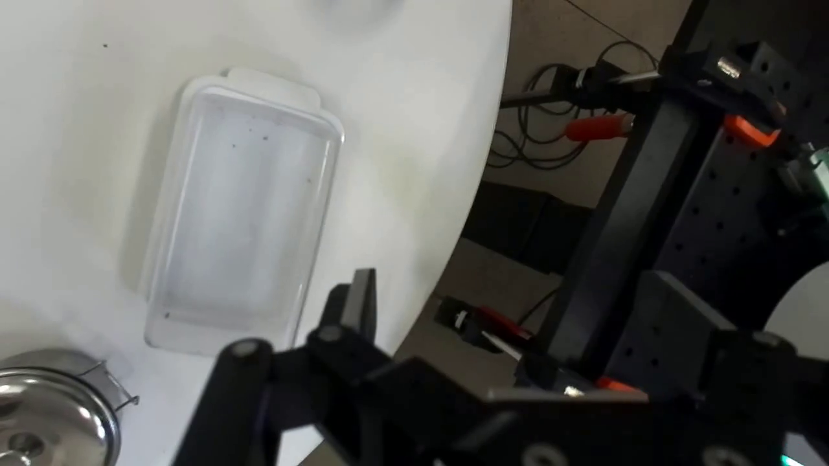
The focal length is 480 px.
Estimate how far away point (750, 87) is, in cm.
27.0
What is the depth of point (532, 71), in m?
1.361
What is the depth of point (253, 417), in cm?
8.9
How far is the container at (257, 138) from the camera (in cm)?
32.6
